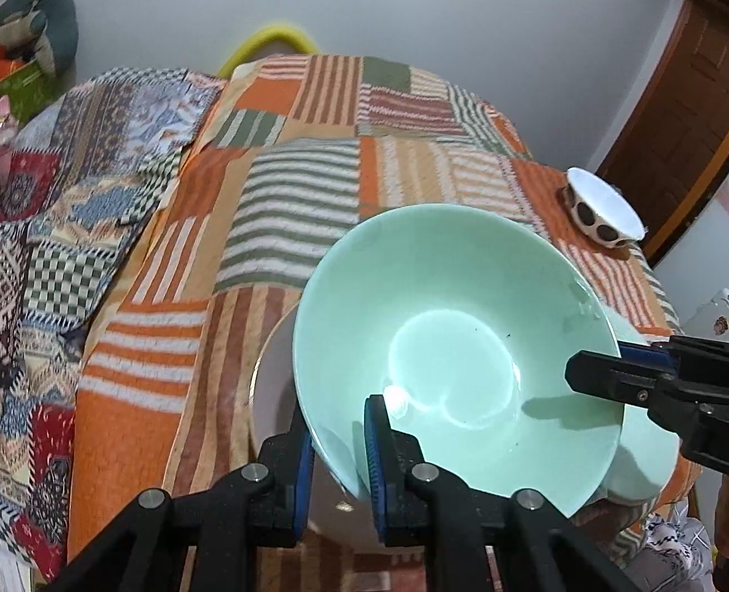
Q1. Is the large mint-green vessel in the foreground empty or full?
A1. Empty

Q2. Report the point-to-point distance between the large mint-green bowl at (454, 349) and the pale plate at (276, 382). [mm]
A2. Around 89 mm.

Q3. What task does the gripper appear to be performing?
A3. Handling a bowl

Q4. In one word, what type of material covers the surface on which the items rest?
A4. Fabric

